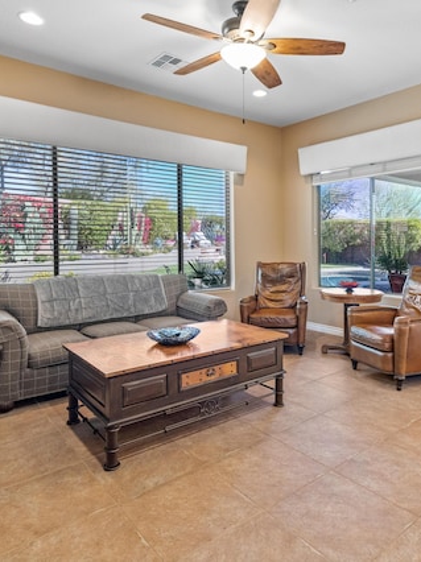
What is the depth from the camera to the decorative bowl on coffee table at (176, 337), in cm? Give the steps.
Edges: (147, 336), (200, 331)
True span parallel to the image plane ≈ 38.0 cm
Span in the image = sqrt((200 - 147)^2 + (336 - 331)^2) = 53 px
Focal length ≈ 410 px
Distance = focal length * true span / span in the image = 410 * 38.0 / 53 = 294.0 cm
